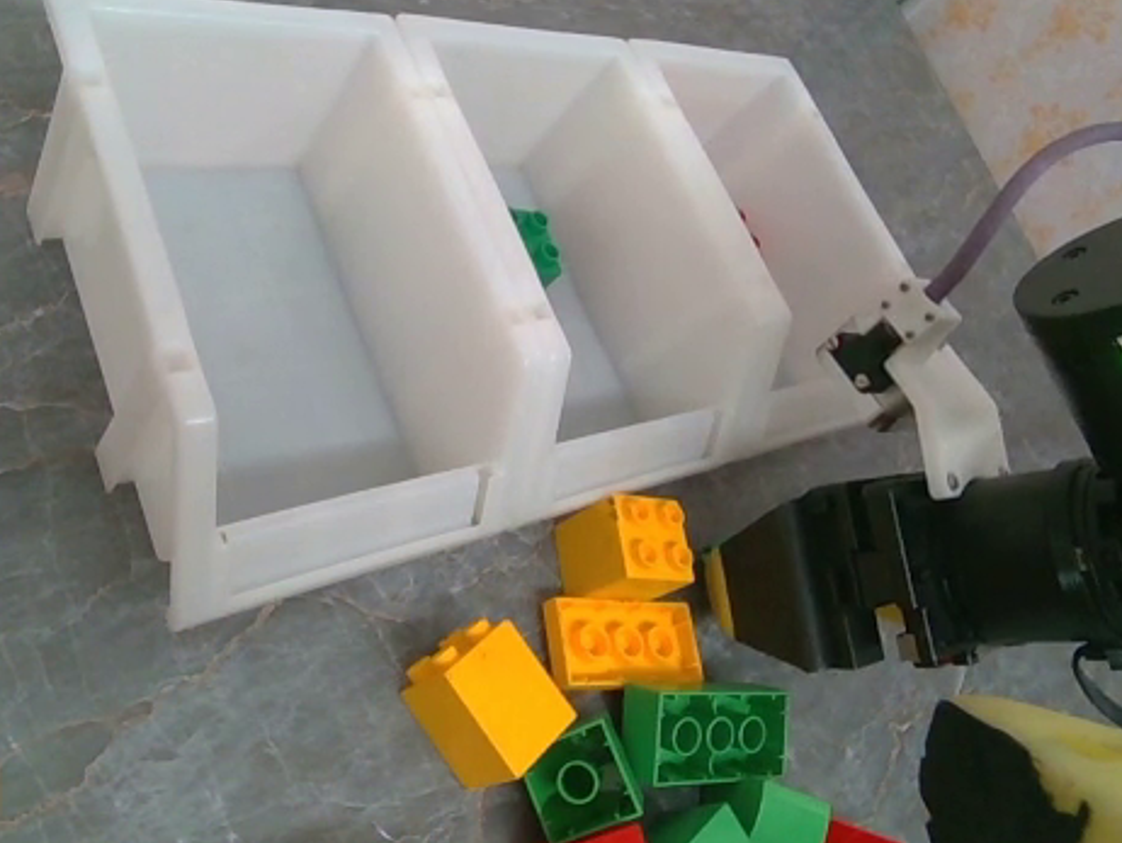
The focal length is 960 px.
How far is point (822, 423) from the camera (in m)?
0.434
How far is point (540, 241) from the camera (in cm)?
40.8
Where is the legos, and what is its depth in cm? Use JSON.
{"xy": [647, 734], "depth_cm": 31.9}
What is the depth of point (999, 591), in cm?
30.5
